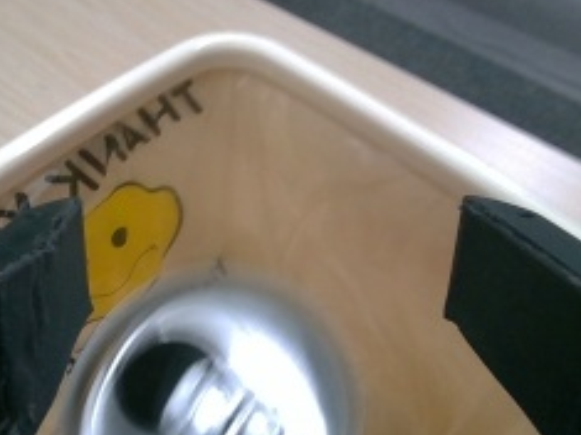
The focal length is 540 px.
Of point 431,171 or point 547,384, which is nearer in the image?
point 547,384

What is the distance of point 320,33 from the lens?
0.441m

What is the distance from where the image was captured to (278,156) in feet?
0.680

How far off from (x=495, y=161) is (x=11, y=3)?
1.316ft

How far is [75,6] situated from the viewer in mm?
428

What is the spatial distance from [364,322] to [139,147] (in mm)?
115

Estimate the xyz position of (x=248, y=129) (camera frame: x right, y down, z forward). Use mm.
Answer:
(-16, -34, 205)

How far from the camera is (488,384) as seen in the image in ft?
0.604

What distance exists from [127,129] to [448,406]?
149 millimetres

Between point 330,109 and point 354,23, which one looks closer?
point 330,109

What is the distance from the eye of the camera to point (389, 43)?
60.53 inches

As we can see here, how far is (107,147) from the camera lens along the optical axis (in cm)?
16.8

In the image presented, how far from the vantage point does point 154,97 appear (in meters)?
0.175

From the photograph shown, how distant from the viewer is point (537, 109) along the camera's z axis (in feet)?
4.703

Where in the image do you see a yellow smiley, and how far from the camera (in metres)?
(129, 231), 0.200 metres

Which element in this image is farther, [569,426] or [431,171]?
[431,171]

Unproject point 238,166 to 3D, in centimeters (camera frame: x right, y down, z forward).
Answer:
(-2.2, -2.1, 22.2)
